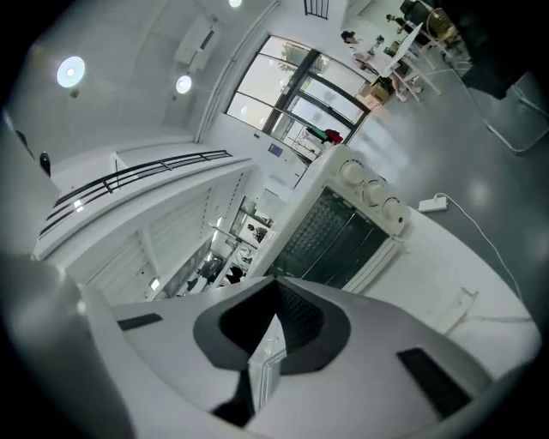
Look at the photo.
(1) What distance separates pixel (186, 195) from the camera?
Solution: 1.906 metres
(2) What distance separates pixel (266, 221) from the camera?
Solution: 4.981 metres
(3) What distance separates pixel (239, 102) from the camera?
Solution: 3.415 metres
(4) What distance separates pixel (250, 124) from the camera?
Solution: 3.715 metres
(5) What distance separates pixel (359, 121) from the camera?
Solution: 3.002 metres
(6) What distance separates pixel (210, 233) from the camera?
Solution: 1.662 metres
